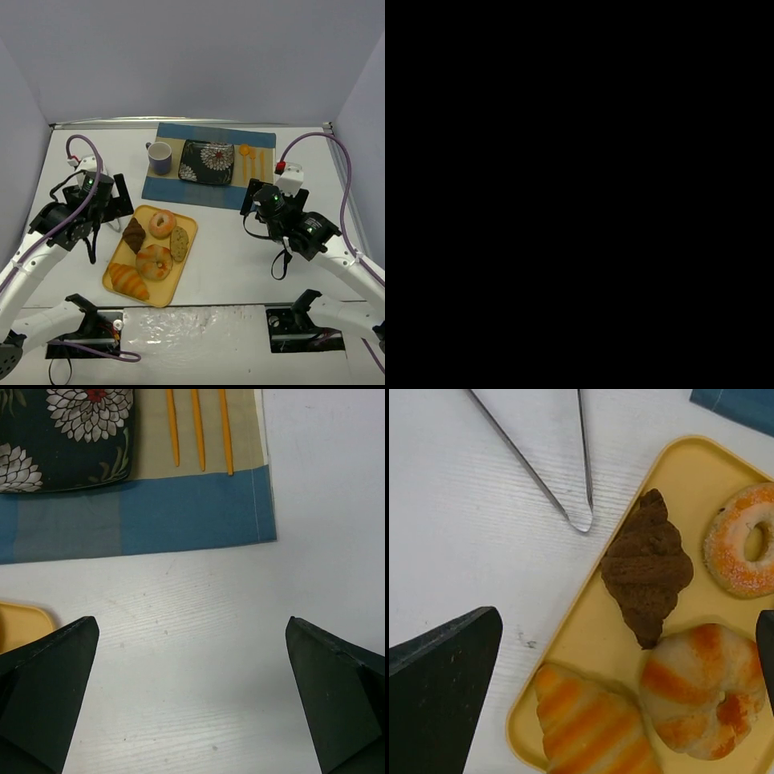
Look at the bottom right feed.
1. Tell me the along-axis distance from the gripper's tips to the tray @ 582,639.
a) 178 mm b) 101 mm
b
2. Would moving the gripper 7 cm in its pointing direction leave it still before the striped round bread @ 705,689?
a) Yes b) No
b
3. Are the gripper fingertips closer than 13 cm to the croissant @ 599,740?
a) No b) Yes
a
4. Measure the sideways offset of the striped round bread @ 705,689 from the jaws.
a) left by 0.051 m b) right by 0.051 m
b
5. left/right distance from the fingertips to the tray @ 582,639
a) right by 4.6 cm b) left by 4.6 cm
b
